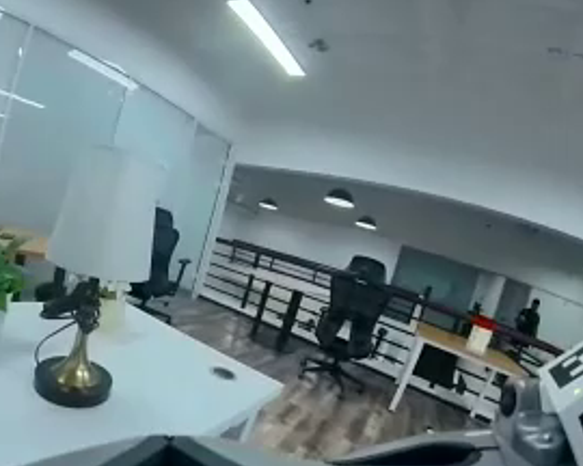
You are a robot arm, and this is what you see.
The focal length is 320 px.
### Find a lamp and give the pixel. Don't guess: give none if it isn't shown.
(74, 365)

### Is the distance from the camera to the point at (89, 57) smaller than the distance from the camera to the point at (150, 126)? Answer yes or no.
Yes.

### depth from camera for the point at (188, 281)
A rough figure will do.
14 feet.

